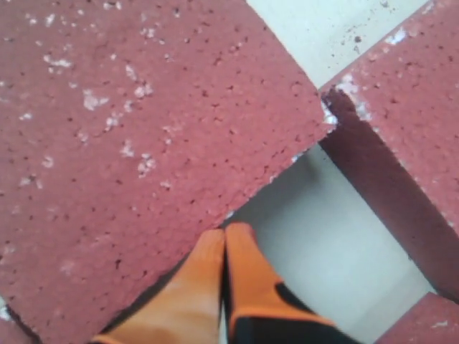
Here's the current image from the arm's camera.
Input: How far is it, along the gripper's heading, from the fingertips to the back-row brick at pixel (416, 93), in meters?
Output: Approximately 0.023 meters.
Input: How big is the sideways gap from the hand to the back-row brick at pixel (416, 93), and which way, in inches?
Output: For the back-row brick at pixel (416, 93): 2.6 inches right.
